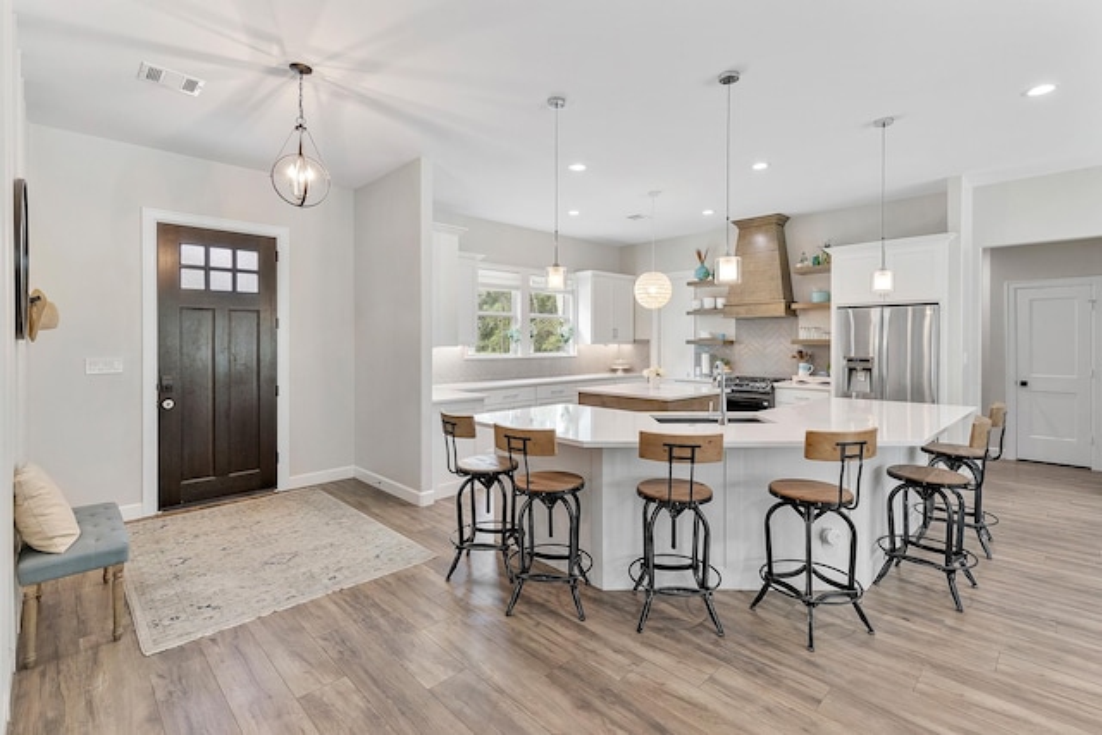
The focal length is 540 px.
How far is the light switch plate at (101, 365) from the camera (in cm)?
417.6
